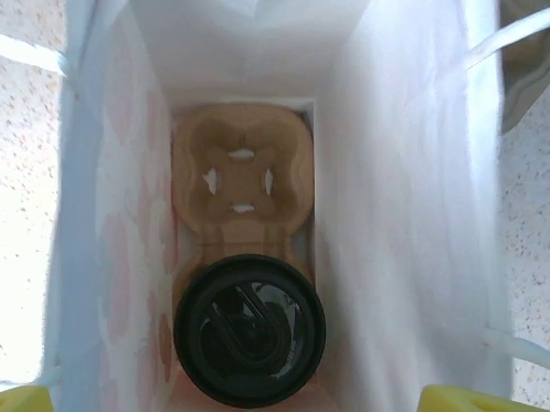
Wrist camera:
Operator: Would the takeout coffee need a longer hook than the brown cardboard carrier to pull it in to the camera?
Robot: no
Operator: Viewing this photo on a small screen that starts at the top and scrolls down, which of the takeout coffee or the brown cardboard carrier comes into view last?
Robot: the takeout coffee
